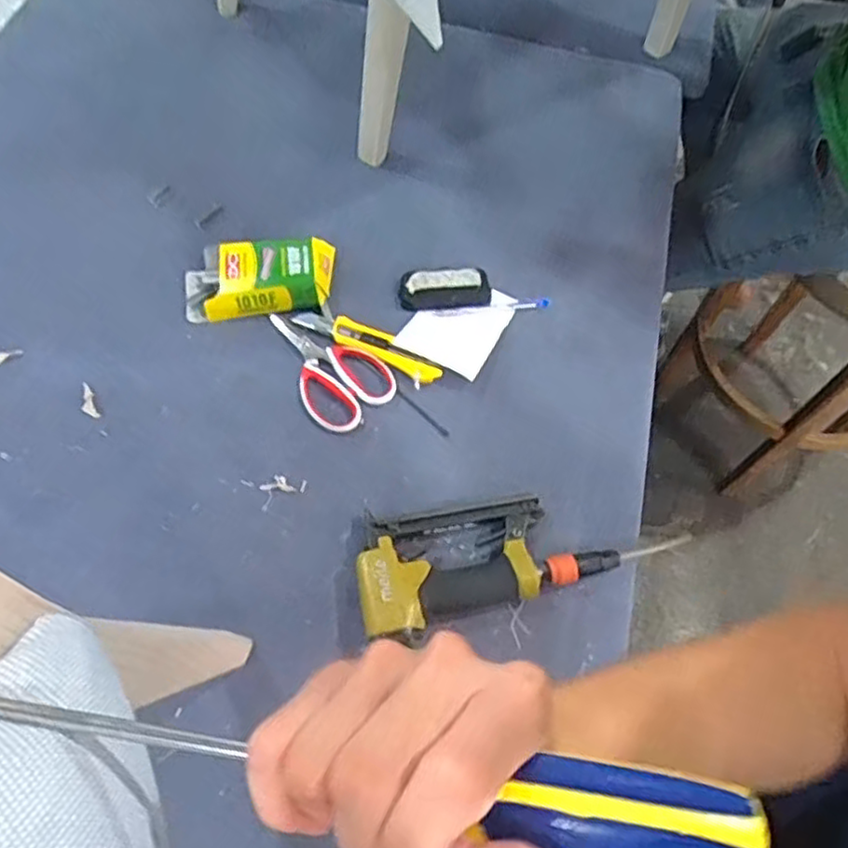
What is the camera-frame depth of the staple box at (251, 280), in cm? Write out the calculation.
Edges: (184, 284), (333, 275)
Physical size across the view ≈ 17.7 cm
Size in the image = √((333 − 184)² + (284 − 275)²) = 149 px
Focal length ≈ 700 px
Distance = focal length × physical size / size in the image = 700 × 17.7 / 149 = 83.2 cm
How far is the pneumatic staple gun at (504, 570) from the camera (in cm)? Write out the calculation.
Edges: (359, 598), (621, 555)
Physical size across the view ≈ 26.1 cm
Size in the image = √((621 − 359)² + (598 − 555)²) = 266 px
Distance = focal length × physical size / size in the image = 700 × 26.1 / 266 = 68.7 cm
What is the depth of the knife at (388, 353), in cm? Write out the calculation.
Edges: (332, 322), (440, 378)
Physical size across the view ≈ 13.9 cm
Size in the image = √((440 − 332)² + (378 − 322)²) = 122 px
Distance = focal length × physical size / size in the image = 700 × 13.9 / 122 = 79.8 cm
